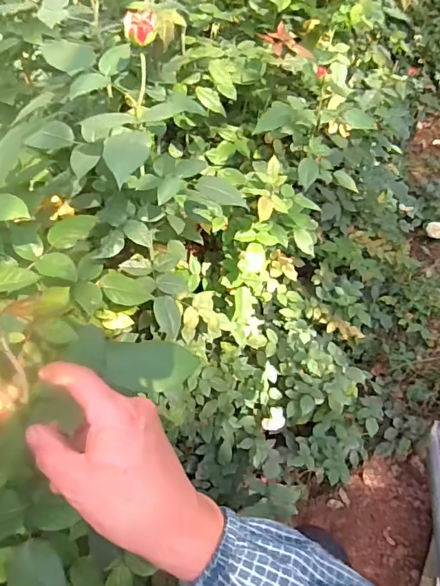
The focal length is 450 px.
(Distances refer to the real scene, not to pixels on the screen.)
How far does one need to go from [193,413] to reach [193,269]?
343 mm

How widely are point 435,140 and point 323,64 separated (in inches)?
48.48

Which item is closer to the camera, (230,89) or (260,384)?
(230,89)

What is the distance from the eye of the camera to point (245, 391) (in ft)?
3.44

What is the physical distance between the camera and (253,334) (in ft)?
3.43

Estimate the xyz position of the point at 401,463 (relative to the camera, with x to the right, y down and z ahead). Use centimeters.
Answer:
(48.6, 45.7, 124.4)

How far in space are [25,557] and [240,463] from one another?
877mm

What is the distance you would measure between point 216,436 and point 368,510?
1.485ft

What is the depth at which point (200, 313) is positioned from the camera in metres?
0.85

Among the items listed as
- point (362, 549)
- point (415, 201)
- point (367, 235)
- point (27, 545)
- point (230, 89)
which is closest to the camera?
point (27, 545)

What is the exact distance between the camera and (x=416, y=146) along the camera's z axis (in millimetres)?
2115

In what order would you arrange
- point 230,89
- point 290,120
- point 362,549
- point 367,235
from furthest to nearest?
point 367,235 > point 362,549 > point 290,120 > point 230,89

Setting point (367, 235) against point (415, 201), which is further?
point (415, 201)

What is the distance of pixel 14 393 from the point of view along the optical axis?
1.101 feet

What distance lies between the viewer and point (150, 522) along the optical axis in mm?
271

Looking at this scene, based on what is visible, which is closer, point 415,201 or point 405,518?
point 405,518

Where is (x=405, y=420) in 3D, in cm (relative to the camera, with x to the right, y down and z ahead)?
(50.9, 35.0, 126.8)

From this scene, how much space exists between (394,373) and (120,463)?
4.056ft

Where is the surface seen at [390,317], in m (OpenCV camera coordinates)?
(0.521, 0.074, 1.400)

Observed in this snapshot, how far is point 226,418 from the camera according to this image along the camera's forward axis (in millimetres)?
1087

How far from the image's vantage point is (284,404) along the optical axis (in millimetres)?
1080

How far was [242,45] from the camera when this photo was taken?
3.329ft

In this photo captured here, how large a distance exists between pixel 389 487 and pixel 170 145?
3.397 feet
